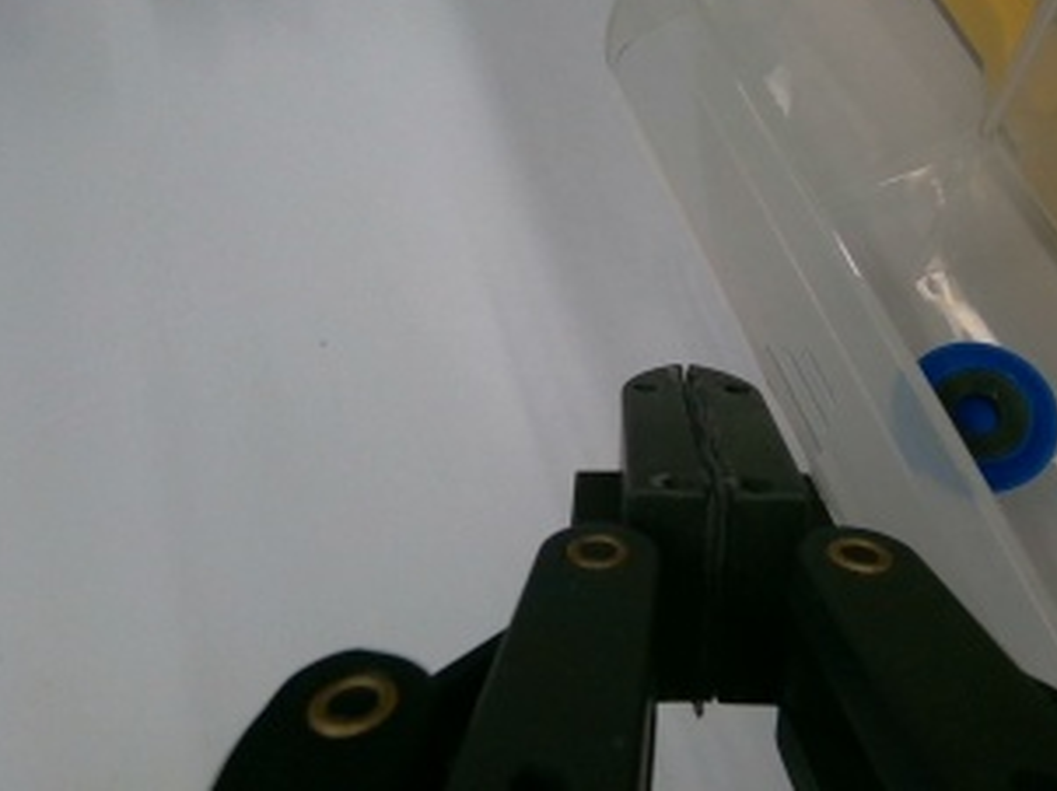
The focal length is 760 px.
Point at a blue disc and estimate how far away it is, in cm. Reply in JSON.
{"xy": [992, 390], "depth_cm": 16.1}
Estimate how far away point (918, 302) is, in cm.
18.2
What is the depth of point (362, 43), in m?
0.231
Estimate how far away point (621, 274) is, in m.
0.194
